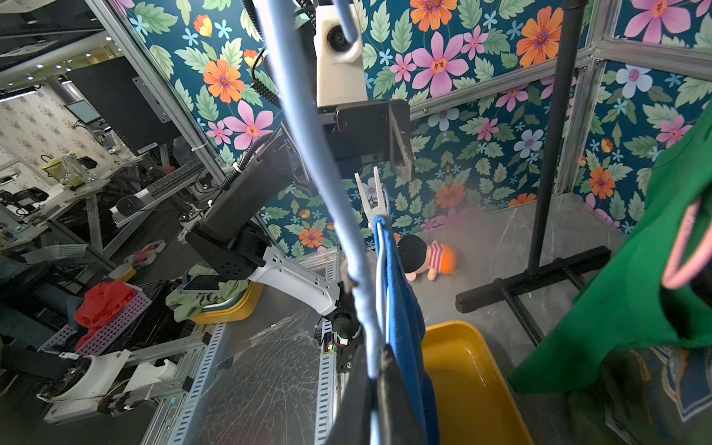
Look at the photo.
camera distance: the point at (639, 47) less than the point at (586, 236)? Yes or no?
yes

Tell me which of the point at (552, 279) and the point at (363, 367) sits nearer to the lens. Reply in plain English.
Going with the point at (363, 367).

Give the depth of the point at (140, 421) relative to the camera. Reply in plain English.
Close to 67.0 cm.

